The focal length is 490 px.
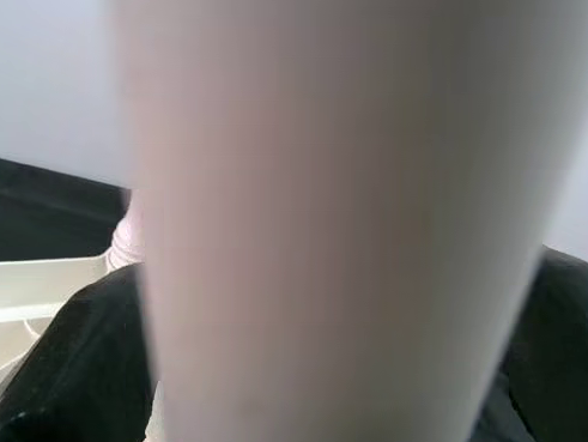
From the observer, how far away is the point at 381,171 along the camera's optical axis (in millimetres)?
48

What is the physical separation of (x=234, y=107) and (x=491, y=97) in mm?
45

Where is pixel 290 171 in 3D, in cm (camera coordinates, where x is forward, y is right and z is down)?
(4.7, 0.0, -0.5)

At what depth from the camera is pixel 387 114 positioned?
0.047 metres

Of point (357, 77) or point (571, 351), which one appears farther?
point (571, 351)

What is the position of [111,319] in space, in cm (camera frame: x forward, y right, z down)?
(6.7, -2.6, 1.4)

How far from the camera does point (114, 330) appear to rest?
67 mm

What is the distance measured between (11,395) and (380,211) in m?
0.050

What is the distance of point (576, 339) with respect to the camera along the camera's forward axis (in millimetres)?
67

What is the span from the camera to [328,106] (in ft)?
0.153

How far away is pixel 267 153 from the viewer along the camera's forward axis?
4.7 centimetres

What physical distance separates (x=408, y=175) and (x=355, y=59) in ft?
0.041

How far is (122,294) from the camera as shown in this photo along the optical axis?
0.066 meters

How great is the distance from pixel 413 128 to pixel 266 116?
0.047 ft

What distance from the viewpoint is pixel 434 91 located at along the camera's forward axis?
0.157 ft

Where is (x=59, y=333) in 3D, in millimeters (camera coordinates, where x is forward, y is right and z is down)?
(67, -33, 16)

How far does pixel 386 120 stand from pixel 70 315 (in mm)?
54

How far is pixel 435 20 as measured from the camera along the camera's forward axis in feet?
0.155
